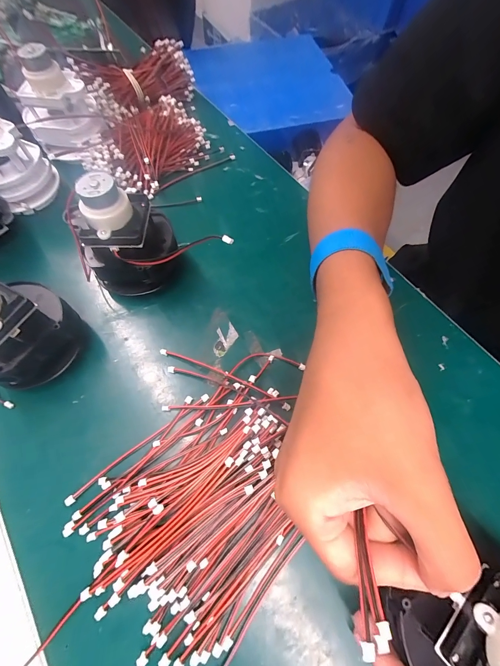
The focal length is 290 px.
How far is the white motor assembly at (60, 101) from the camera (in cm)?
26.5
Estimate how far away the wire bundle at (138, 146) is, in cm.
30.1
